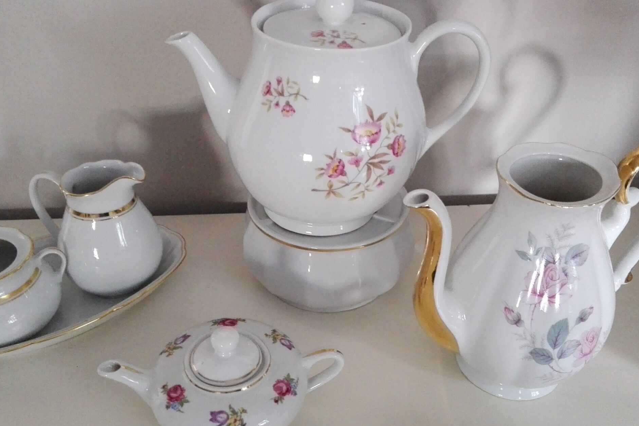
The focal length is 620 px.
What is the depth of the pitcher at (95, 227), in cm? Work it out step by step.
Edges: (81, 164), (116, 295)
Actual span ~ 11.4 cm
Span in pixels = sqrt((116 - 81)**2 + (295 - 164)**2) = 136 px
Depth = focal length * actual span / span in pixels = 620 * 11.4 / 136 = 52.0 cm
